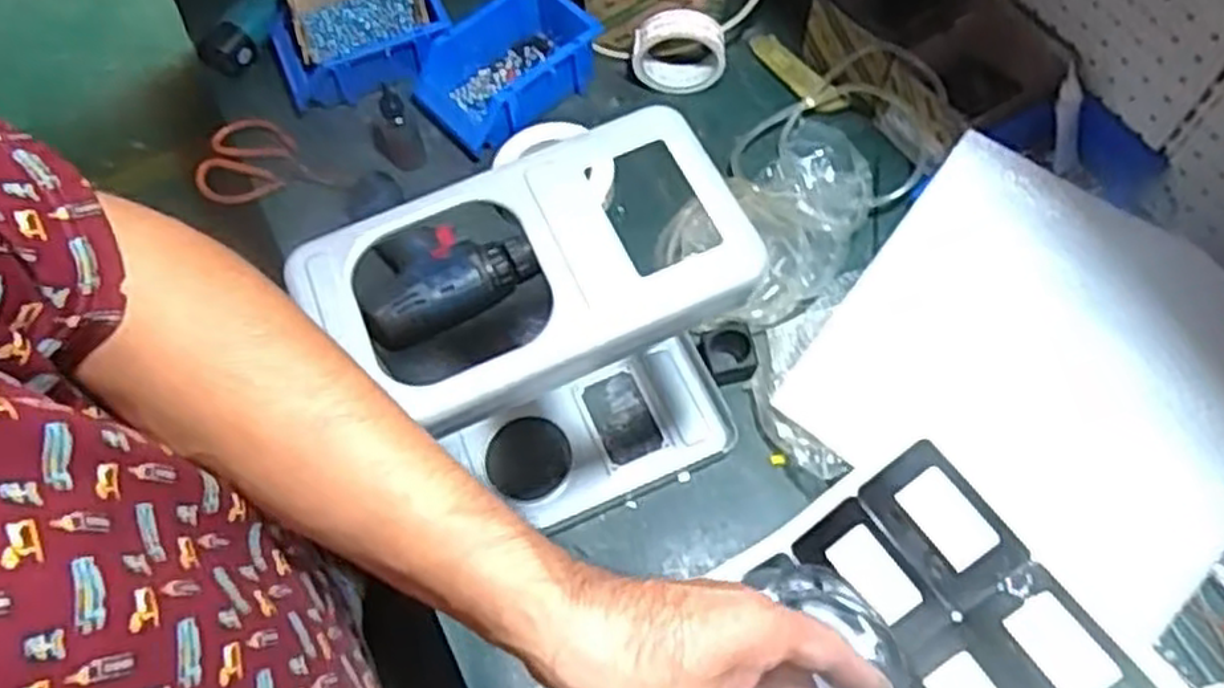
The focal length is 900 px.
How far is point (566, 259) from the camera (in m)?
0.502
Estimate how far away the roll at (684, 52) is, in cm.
93.6
